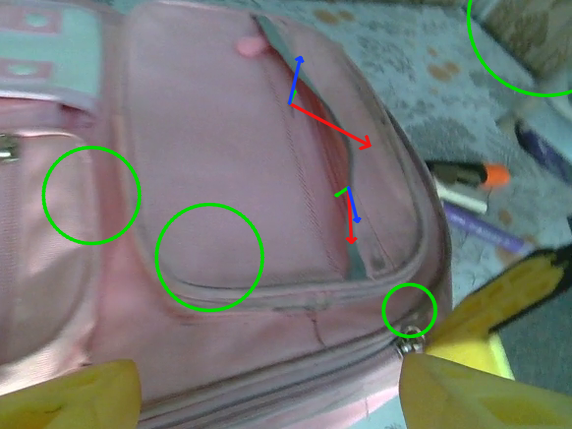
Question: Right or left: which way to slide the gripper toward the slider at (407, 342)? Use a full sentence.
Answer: The lateral correction needed for the slider at (407, 342) is to the right.

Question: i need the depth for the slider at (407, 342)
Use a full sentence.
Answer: The estimated depth of the slider at (407, 342) from the camera is 6.6 inches.

